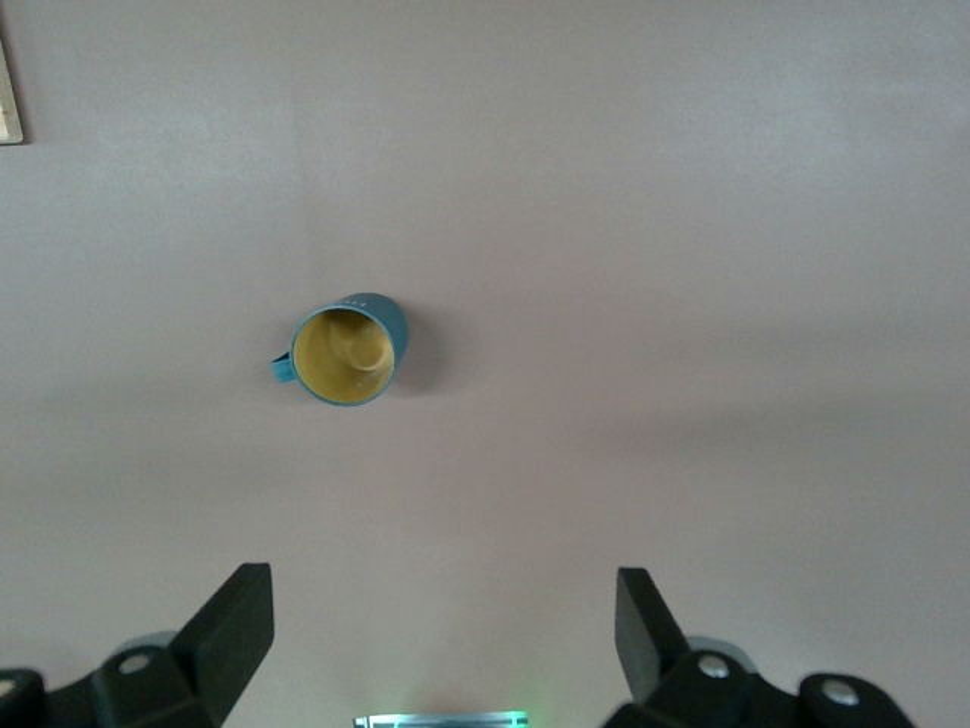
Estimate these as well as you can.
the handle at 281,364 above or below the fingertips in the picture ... Above.
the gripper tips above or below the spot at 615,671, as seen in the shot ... Above.
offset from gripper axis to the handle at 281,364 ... Left: 6.0 inches / up: 1.0 inches.
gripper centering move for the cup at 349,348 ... Left: 4.6 inches / up: 1.3 inches.
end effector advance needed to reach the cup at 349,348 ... 15.5 inches.
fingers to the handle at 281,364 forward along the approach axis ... 12.4 inches.
